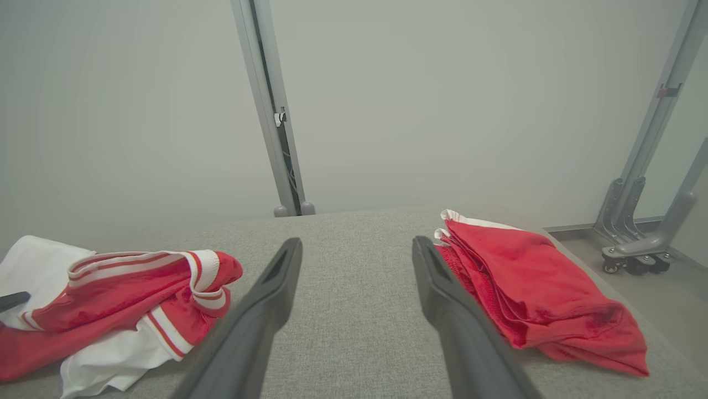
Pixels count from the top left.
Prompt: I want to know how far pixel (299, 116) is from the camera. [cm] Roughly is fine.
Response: 67 centimeters from the camera.

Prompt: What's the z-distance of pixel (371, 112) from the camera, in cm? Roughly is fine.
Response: 67 centimeters.

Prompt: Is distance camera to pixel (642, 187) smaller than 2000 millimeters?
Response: yes

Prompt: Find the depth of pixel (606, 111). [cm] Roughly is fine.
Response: Somewhere near 68 centimeters.

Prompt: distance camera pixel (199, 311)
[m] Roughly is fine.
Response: Roughly 0.22 meters.

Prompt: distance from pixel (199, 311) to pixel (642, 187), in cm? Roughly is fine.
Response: They're about 115 centimeters apart.

